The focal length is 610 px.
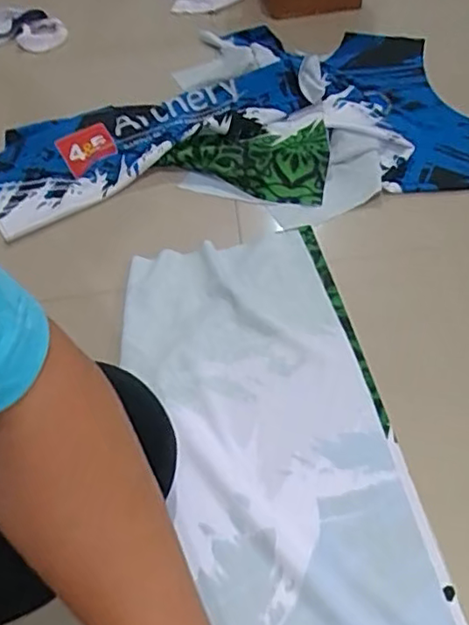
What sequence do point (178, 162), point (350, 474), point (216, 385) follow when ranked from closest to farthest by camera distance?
point (350, 474), point (216, 385), point (178, 162)

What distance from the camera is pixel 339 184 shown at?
75.3 cm

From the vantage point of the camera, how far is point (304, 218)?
2.401 ft

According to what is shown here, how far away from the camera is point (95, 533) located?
1.128 feet

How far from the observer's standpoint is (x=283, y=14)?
3.540ft

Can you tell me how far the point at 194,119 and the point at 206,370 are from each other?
1.294 ft

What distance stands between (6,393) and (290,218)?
0.483 m

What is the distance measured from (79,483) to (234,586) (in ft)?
0.680

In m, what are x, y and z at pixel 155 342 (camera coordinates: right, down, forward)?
(-0.080, 0.029, 0.631)

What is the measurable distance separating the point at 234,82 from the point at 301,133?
0.147 m

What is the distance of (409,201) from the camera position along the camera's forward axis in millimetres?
720

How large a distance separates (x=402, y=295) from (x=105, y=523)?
0.453m

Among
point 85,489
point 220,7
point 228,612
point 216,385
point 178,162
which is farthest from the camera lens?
point 220,7

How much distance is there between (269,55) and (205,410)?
22.82 inches

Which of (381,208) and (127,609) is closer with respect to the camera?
(127,609)

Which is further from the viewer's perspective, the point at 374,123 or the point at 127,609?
the point at 374,123

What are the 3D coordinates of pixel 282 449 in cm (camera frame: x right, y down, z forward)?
(4.3, 12.2, 55.0)

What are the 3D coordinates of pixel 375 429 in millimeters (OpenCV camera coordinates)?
(129, 106, 552)

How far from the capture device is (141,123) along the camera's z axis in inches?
32.83

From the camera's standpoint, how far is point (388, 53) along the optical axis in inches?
36.99

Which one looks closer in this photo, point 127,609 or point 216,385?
point 127,609

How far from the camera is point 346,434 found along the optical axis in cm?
55.3

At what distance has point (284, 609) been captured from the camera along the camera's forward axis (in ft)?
1.540
